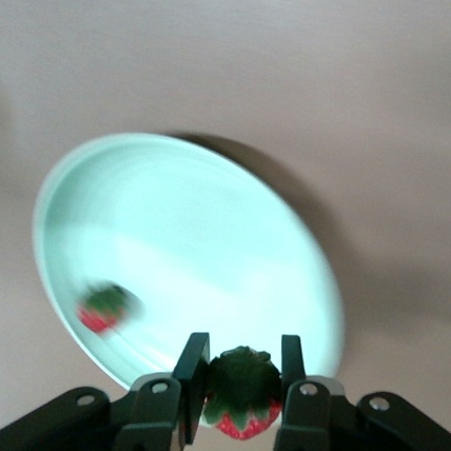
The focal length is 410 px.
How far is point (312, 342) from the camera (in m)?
0.239
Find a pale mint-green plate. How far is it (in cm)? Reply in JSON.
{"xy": [153, 214], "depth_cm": 25.3}
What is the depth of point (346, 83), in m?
0.191
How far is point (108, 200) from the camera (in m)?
0.257
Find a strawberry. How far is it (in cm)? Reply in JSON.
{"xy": [243, 404], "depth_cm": 13.4}
